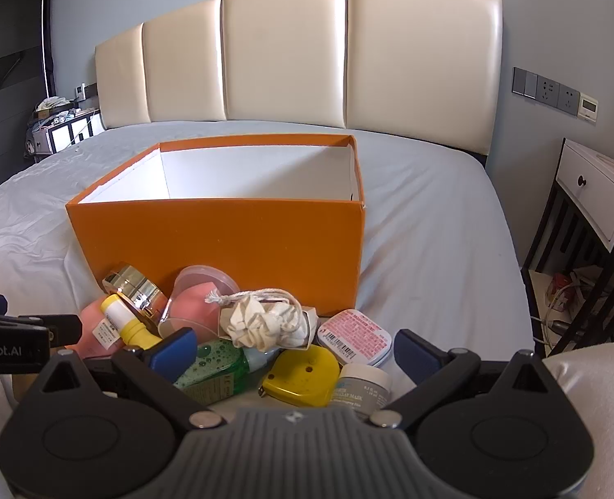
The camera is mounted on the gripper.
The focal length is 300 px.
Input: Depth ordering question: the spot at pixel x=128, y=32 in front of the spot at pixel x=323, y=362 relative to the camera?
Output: no
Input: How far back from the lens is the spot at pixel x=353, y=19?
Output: roughly 73.7 cm
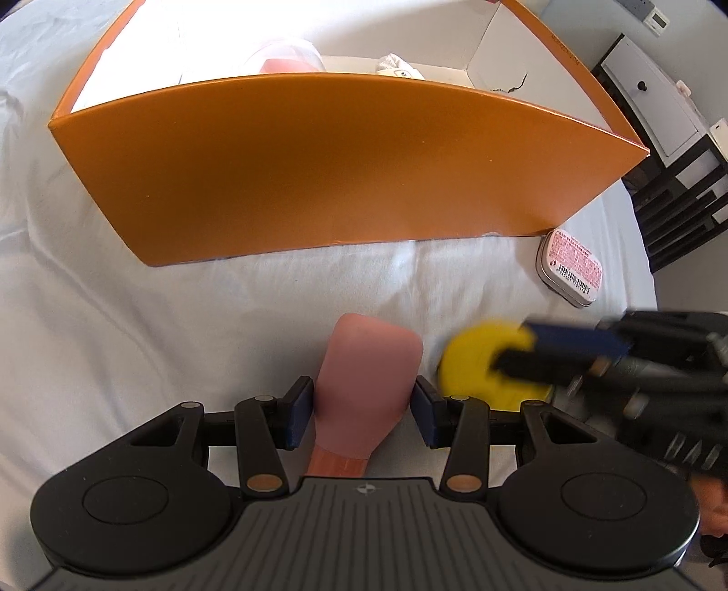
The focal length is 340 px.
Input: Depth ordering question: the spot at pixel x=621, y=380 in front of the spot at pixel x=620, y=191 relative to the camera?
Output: yes
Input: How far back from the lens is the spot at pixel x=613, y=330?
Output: roughly 13.6 cm
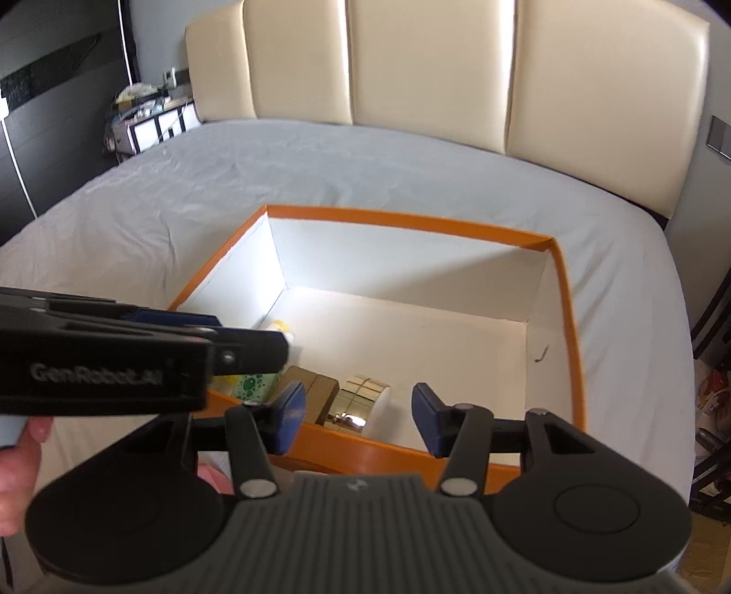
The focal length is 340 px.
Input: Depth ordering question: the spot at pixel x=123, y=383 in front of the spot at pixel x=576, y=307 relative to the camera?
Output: yes
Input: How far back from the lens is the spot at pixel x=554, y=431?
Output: roughly 7.5 cm
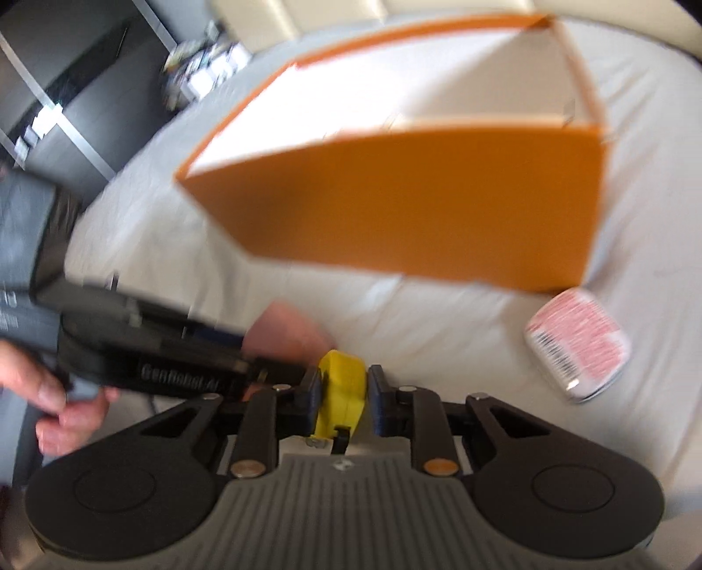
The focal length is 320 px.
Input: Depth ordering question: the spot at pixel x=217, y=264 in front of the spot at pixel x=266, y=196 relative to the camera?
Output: no
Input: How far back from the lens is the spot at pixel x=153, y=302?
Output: roughly 19.0 cm
